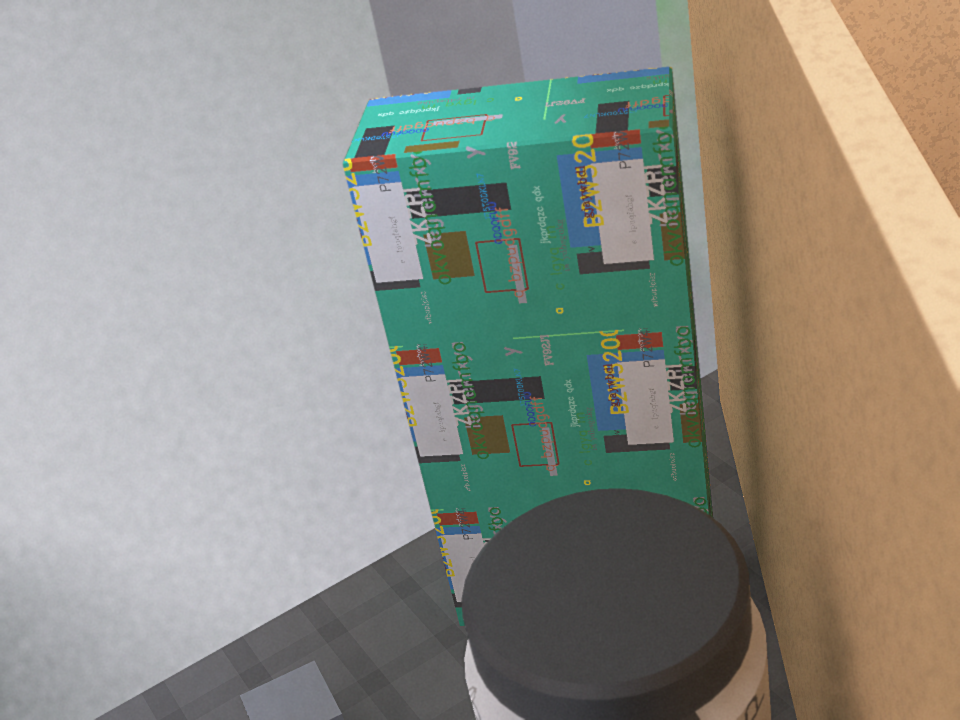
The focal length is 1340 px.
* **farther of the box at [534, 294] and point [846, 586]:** box at [534, 294]
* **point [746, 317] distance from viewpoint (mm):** 373
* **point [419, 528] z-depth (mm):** 1724
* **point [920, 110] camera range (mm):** 429
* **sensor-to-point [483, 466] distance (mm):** 395
